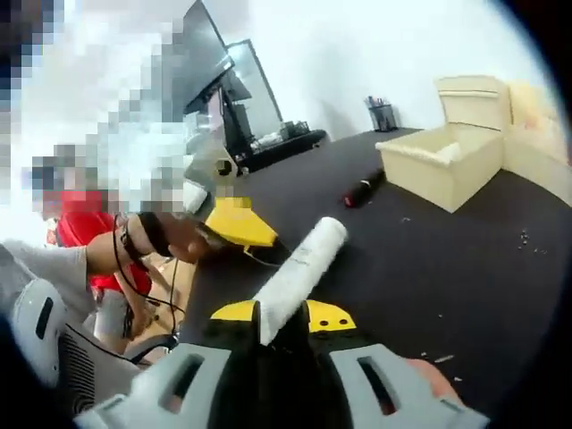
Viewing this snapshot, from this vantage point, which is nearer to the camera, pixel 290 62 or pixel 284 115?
pixel 290 62

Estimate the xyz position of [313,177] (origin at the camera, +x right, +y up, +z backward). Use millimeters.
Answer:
(58, 72, -372)

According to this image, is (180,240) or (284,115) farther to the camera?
(284,115)

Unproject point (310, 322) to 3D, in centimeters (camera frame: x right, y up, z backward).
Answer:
(1.3, -5.3, -8.0)

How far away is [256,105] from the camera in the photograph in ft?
7.268

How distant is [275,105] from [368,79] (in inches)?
76.66

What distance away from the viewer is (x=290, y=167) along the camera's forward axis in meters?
0.525

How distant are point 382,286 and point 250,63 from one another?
9.323 feet

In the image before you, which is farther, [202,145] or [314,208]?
[314,208]

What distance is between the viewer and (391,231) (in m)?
0.155

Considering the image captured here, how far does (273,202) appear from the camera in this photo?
327 millimetres

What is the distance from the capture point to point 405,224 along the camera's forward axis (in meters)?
0.155

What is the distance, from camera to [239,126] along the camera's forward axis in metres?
0.994

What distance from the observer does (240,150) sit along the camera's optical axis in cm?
104.5

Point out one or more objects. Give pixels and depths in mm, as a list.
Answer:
- white tube (299, 277): 126 mm

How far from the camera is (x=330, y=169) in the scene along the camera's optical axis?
1.245 feet

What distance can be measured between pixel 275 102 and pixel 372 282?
103.07 inches

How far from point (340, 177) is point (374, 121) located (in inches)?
17.96
